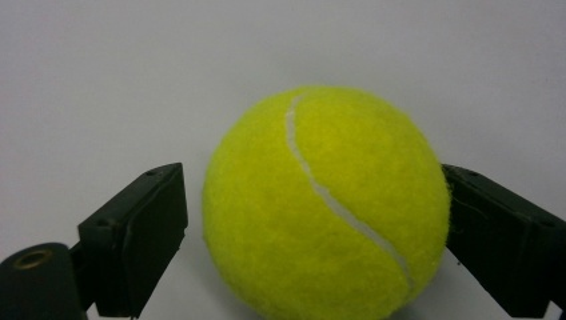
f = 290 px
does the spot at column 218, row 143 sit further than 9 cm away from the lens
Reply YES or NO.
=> YES
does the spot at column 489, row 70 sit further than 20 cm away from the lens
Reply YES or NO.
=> NO
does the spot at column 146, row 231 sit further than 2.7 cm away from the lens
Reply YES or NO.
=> YES
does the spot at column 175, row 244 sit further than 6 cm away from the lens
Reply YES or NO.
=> YES
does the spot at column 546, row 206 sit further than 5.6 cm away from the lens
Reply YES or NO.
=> YES
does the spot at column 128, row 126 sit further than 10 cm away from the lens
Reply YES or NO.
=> YES
